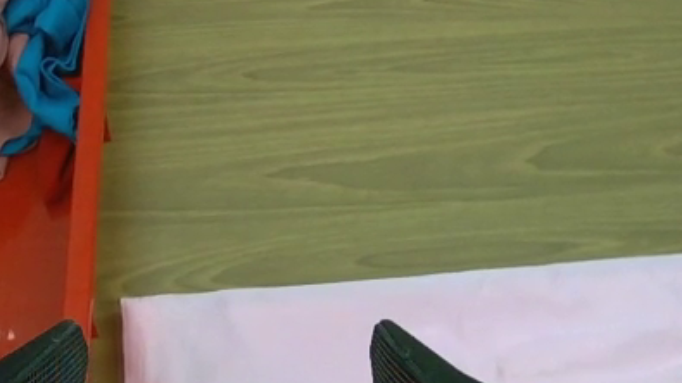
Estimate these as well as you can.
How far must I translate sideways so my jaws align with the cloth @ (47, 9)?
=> left 119 mm
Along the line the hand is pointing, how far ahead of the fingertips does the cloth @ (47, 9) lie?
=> 297 mm
